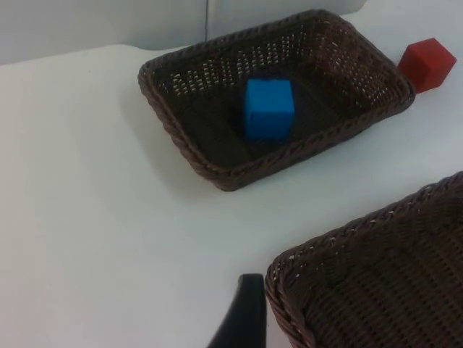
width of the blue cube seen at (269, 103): 56mm.
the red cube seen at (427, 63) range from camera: 594mm.
